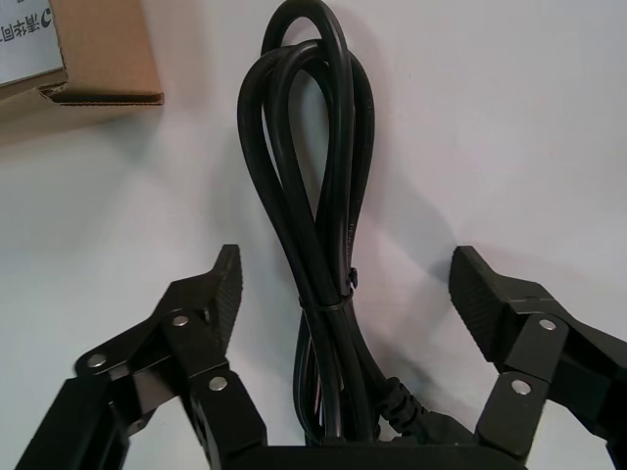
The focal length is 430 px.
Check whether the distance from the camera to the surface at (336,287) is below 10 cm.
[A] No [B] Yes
A

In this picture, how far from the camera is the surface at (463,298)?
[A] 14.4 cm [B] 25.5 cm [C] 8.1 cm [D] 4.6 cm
A

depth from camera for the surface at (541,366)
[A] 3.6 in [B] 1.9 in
A

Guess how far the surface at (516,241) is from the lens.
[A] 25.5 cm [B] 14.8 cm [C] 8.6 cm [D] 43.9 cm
B

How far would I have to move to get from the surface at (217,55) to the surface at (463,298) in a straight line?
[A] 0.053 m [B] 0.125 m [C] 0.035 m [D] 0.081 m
B

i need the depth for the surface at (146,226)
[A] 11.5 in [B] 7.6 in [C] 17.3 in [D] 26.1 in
B

